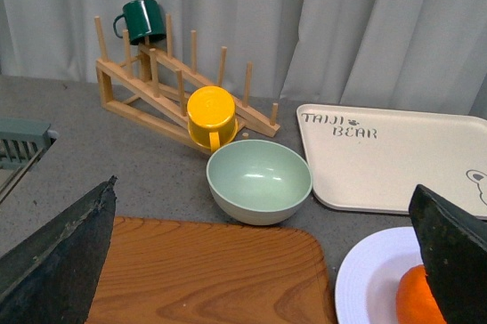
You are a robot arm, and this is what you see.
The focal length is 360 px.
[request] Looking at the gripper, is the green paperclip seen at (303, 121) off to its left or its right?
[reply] Green paperclip not found
